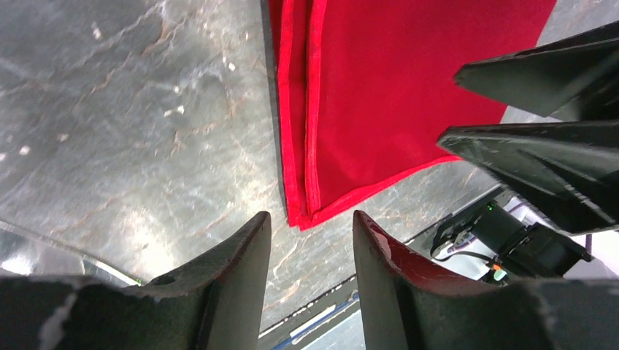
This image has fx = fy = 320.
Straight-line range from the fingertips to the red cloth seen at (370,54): 0.107 meters.
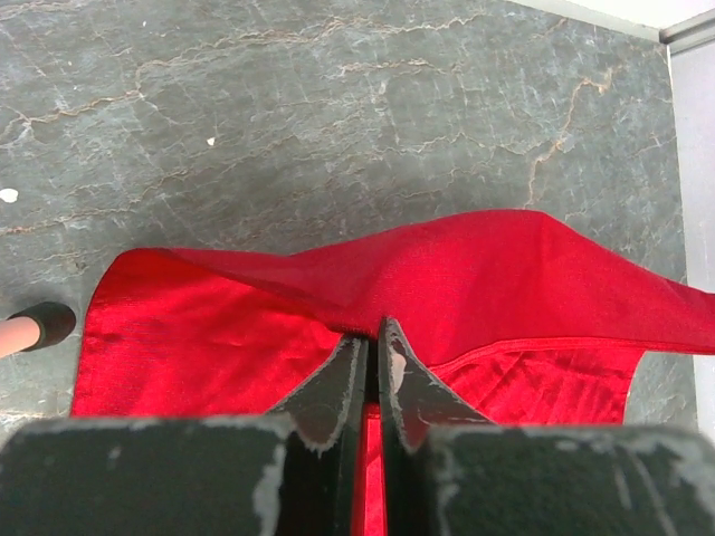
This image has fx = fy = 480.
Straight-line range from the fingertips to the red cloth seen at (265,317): 0.135 meters.
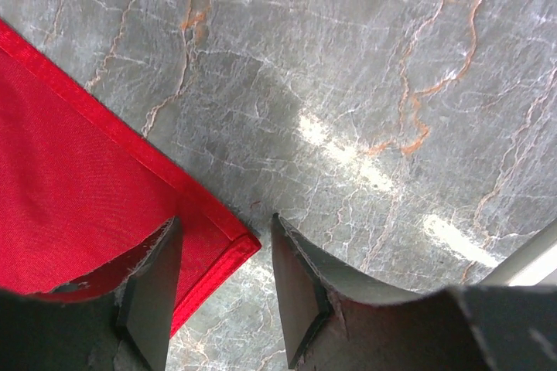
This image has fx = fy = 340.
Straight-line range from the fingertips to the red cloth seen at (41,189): 0.085 meters.
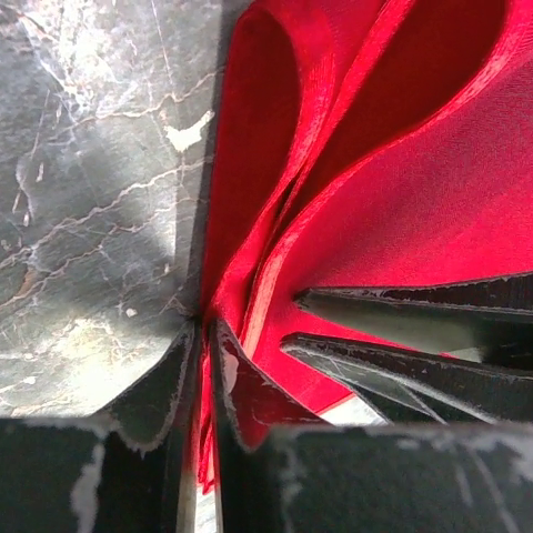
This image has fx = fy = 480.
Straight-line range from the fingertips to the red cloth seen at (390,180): 0.074 meters.
